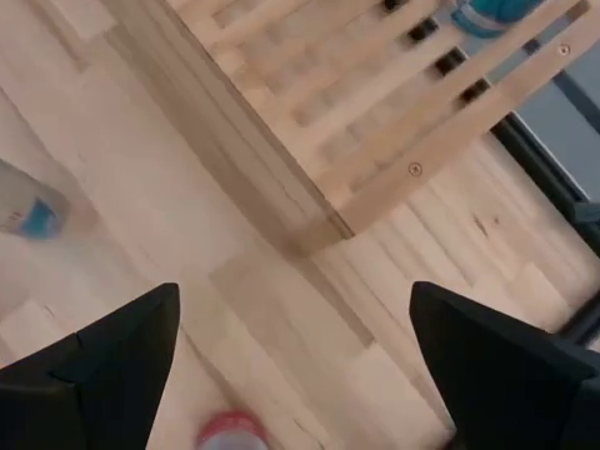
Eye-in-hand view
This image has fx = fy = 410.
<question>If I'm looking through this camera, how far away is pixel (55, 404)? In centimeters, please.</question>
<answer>Roughly 5.0 cm from the viewpoint.</answer>
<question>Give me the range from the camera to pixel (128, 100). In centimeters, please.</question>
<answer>39.3 cm.</answer>
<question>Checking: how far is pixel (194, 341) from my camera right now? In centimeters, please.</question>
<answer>I'd estimate 36.6 cm.</answer>
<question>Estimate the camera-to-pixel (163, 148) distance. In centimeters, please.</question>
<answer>I'd estimate 39.2 cm.</answer>
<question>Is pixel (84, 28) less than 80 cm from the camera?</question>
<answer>Yes.</answer>
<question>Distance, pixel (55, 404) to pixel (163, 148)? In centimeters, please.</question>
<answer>Around 37.1 cm, point to point.</answer>
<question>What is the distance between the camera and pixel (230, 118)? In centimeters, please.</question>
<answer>Roughly 41.0 cm from the viewpoint.</answer>
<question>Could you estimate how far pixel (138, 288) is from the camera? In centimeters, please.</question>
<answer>That's 36.5 cm.</answer>
